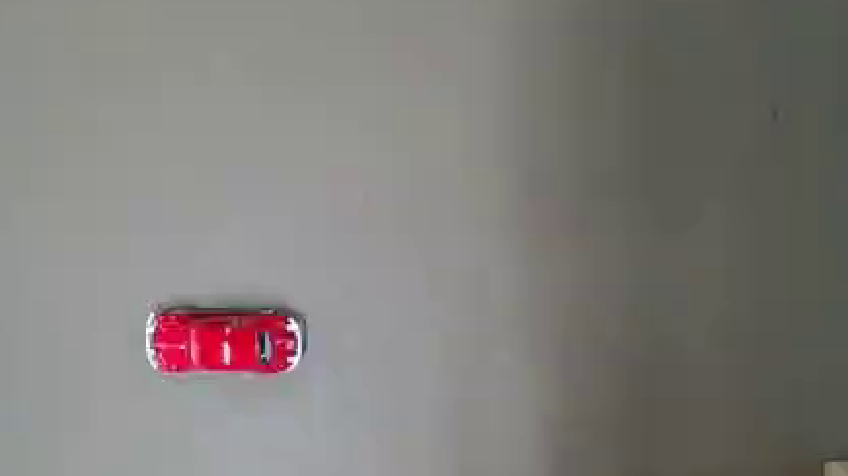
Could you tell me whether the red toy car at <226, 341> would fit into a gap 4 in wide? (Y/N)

Y

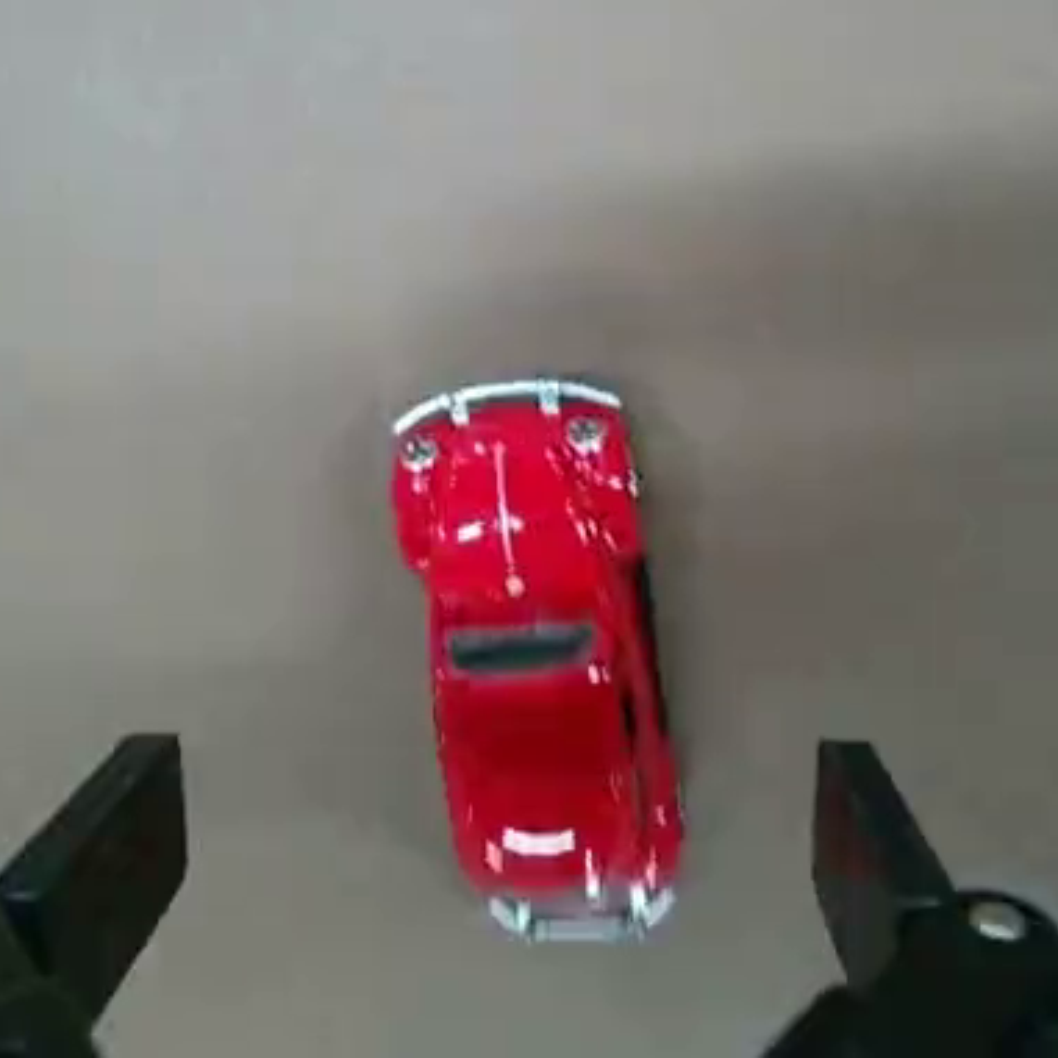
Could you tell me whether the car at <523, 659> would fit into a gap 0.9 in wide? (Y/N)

N

